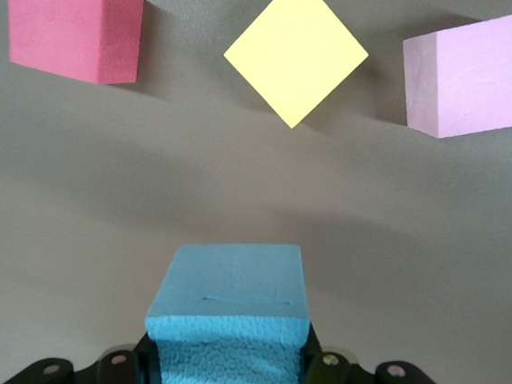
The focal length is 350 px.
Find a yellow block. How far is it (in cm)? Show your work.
Location: (296, 51)
Opposite edges: (255, 88), (334, 14)
Apparent span = sqrt((334 - 255)**2 + (88 - 14)**2) = 108 px
Actual span ~ 6.0 cm
Distance from the camera = focal length * actual span / apparent span = 350 * 6.0 / 108 = 19.4 cm
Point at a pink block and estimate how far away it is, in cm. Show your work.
Location: (475, 77)
Opposite edges: (469, 25), (486, 129)
Apparent span = sqrt((486 - 469)**2 + (129 - 25)**2) = 105 px
Actual span ~ 6.1 cm
Distance from the camera = focal length * actual span / apparent span = 350 * 6.1 / 105 = 20.3 cm
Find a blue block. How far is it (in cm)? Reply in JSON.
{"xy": [228, 318], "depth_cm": 12.1}
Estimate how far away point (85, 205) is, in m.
0.32
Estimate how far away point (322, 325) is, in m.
0.34
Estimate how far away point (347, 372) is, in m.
0.11
